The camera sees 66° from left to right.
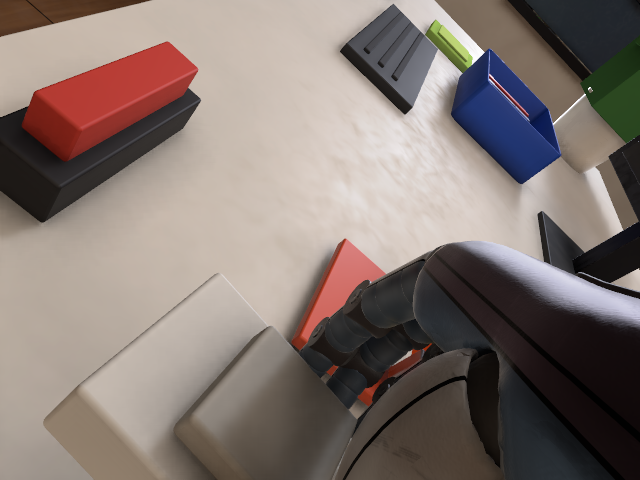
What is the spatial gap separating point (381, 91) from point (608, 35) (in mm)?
2449

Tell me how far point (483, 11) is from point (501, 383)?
9.963 ft

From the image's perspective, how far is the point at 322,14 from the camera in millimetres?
794

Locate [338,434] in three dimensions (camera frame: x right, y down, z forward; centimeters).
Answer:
(0.6, 6.2, 15.6)

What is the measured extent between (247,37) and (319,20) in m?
0.232

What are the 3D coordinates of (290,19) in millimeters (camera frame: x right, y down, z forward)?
(-42, -313, 696)

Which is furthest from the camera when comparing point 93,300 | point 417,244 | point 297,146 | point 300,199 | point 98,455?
point 417,244

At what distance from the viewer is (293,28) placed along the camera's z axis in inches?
26.95

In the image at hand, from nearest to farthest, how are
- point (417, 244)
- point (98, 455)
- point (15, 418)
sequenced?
point (98, 455) → point (15, 418) → point (417, 244)

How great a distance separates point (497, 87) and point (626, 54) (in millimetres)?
540

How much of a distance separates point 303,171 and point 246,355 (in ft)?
1.173

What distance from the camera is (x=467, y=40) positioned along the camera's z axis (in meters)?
1.489

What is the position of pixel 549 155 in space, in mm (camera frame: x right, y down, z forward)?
(422, -155, 902)

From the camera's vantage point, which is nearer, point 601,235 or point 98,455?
point 98,455

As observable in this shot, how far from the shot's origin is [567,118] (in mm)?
1364

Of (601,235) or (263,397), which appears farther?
(601,235)

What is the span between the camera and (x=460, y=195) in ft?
2.376

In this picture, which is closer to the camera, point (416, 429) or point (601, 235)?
point (416, 429)

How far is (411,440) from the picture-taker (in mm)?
74

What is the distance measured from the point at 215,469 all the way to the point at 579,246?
3.287ft

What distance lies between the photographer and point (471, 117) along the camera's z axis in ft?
2.975

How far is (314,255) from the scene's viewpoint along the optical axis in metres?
0.426

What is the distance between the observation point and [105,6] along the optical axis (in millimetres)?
1713
